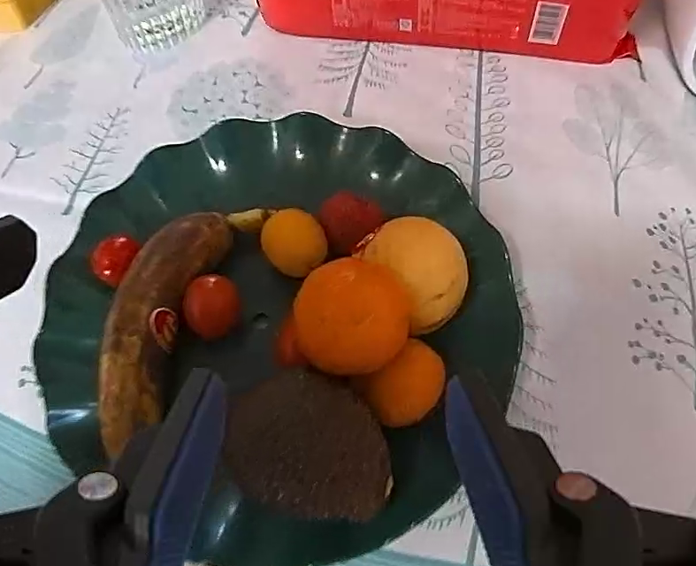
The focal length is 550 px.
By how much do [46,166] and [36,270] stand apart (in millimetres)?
87

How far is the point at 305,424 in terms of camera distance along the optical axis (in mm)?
191

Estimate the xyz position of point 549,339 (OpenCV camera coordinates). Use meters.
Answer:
(0.104, 0.030, 0.265)

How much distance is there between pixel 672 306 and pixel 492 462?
239 millimetres

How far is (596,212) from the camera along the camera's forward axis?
29.8 centimetres

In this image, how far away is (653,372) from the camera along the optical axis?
251 millimetres

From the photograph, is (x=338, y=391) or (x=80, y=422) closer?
(x=338, y=391)

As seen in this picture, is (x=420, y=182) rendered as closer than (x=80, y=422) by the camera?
No

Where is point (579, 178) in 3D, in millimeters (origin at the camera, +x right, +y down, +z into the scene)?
(144, -63, 309)

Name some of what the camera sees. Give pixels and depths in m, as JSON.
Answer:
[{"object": "green plate", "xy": [120, 199], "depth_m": 0.290}]

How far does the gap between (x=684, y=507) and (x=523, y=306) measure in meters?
0.141

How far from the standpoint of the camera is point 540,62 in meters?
0.359

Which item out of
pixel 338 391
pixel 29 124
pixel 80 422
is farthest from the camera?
pixel 29 124

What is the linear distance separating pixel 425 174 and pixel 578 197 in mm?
100

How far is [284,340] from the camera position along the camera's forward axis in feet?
0.796

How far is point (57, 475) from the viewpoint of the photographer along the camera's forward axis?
241 millimetres

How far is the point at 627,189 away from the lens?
0.303m

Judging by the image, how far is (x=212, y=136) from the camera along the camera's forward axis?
304mm
